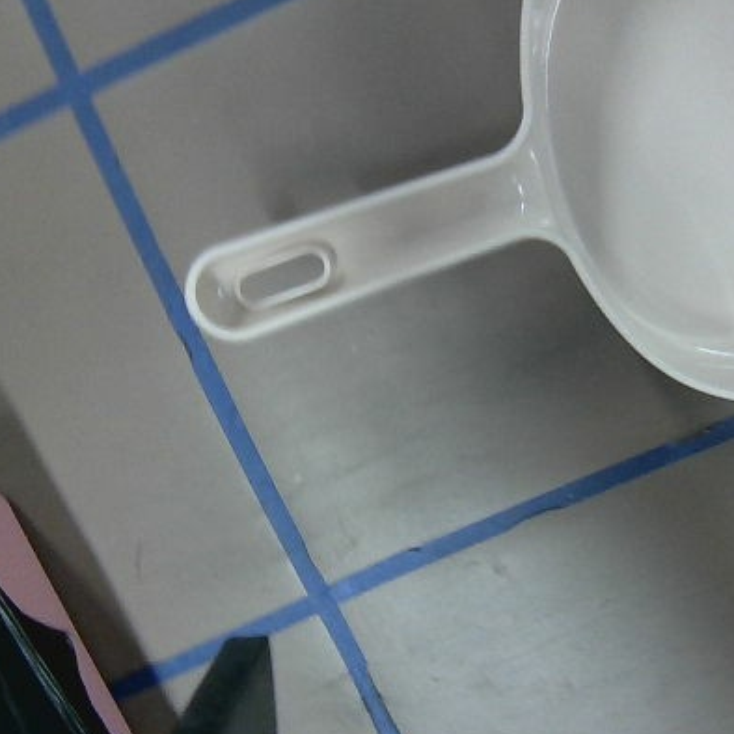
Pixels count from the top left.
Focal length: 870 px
**What's the distance from my viewpoint to the dustpan handle at (256,284)?**
Roughly 12.0 in.

**In this wrist-cam shot, is the dustpan handle at (256,284) on the left or the right side of the fingers?**
Left.

